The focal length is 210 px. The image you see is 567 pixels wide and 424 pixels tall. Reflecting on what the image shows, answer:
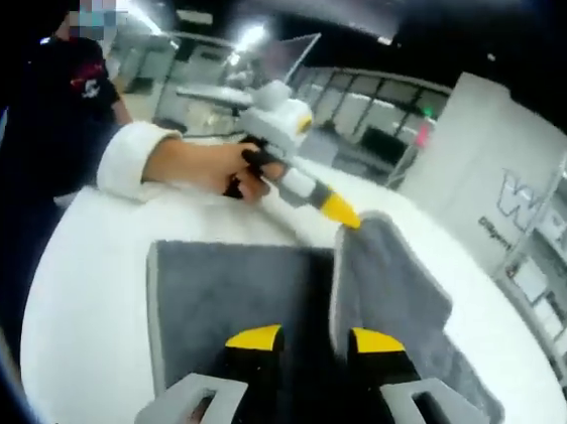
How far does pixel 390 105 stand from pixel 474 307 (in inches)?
166.96

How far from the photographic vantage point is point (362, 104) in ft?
13.095

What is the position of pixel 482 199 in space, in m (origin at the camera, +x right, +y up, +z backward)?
(2.468, 0.233, -1.815)

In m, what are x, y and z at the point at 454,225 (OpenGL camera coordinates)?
(2.247, -0.121, -2.171)

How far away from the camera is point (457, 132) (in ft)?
6.538

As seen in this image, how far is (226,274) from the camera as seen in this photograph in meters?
0.183

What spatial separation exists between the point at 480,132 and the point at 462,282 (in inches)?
107.36

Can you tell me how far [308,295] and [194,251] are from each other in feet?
0.387

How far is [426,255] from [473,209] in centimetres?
253.8

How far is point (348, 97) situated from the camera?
4283 mm

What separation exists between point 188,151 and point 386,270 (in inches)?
10.88

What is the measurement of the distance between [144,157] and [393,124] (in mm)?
4229

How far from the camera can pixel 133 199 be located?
0.726ft

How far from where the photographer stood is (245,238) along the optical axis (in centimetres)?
24.6

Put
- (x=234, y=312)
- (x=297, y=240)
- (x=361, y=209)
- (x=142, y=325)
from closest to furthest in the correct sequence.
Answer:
(x=142, y=325)
(x=234, y=312)
(x=297, y=240)
(x=361, y=209)

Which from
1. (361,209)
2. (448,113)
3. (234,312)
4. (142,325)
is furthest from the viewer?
(448,113)

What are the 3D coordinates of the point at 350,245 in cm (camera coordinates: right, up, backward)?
(7.0, -3.4, -21.3)

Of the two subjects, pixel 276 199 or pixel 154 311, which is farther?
pixel 276 199

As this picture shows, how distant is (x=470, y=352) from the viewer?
0.179 metres

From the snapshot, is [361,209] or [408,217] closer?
[361,209]

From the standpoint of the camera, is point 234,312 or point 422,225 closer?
point 234,312

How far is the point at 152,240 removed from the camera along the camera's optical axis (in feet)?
0.610

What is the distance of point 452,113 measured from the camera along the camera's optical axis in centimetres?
199.7
